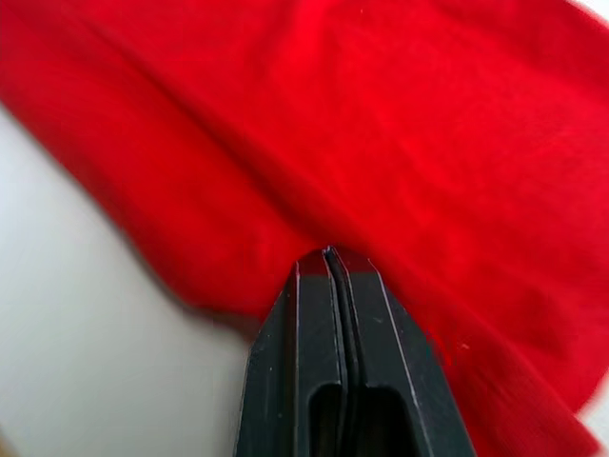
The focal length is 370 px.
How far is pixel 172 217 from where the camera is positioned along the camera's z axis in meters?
0.103

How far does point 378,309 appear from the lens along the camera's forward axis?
0.066 metres

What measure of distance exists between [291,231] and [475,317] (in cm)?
5.0

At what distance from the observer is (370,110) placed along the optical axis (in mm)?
133

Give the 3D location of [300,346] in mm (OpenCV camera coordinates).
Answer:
(-1, 19, 61)

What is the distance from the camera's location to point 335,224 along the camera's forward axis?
10.1 centimetres

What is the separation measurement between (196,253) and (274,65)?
83 mm

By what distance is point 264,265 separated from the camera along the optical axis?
0.095 meters

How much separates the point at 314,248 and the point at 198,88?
0.074 m

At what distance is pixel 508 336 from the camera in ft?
0.288

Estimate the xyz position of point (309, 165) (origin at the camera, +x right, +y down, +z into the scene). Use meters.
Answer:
(0.001, -0.018, 0.115)

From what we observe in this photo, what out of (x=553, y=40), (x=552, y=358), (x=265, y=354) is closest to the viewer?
(x=265, y=354)

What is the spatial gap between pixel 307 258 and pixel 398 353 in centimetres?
3.1

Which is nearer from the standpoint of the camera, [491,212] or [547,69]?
[491,212]

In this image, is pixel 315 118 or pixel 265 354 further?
pixel 315 118

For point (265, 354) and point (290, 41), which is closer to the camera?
point (265, 354)

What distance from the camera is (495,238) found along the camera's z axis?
0.357 ft

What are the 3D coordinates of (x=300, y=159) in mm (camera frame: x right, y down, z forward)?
(-2, -20, 115)

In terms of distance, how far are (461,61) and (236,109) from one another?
9.9 centimetres

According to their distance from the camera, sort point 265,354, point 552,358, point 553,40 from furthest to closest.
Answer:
point 553,40, point 552,358, point 265,354

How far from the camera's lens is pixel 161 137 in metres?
0.117

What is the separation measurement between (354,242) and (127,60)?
11.1 cm

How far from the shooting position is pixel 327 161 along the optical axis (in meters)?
0.118
